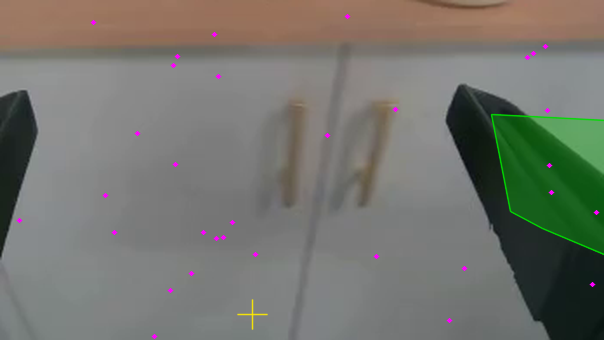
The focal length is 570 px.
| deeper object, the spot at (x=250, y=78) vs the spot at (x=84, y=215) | the spot at (x=84, y=215) |
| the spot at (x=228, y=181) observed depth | 59 centimetres |
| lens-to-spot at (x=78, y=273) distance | 70 centimetres |
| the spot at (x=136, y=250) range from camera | 68 centimetres |
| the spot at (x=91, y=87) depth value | 47 centimetres |
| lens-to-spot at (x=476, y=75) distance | 52 centimetres |
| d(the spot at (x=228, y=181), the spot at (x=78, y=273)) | 27 centimetres |
